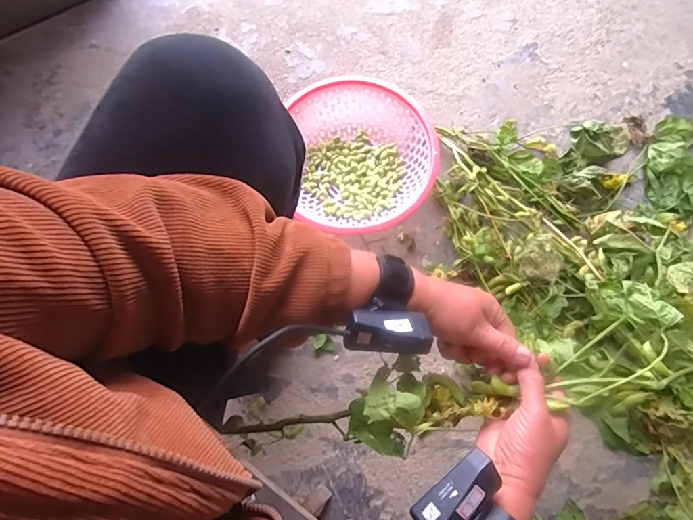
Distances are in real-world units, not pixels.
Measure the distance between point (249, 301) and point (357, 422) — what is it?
169mm

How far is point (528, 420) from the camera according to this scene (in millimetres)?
370

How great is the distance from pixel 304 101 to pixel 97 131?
444mm

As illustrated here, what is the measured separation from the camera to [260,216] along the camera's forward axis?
1.106 feet

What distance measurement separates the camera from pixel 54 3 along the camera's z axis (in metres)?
0.899

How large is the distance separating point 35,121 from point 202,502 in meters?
0.898

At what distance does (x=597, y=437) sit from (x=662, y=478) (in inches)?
4.17

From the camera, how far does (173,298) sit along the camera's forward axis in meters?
0.305

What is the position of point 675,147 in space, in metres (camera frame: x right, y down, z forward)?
(0.597, -0.205, 0.741)

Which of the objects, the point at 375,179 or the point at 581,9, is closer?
the point at 375,179

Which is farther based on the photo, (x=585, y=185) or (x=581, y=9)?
(x=581, y=9)

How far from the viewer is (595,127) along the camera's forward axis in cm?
76.4

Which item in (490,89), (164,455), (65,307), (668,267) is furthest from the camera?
(490,89)

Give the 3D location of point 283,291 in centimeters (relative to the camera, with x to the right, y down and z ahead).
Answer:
(-4.7, 2.4, 33.6)

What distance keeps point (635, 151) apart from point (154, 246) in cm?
85.8

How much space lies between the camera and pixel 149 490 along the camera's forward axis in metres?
0.186

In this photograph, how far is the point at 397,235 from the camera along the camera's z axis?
0.766m

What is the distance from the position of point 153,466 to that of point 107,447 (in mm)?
20

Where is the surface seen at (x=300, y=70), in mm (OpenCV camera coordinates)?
(-88, -372, 864)

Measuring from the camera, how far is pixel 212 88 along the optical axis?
0.357 m

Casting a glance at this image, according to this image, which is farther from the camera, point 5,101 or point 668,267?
point 5,101

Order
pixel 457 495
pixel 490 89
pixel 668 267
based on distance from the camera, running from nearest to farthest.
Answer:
1. pixel 457 495
2. pixel 668 267
3. pixel 490 89

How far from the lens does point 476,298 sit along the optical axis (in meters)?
0.404
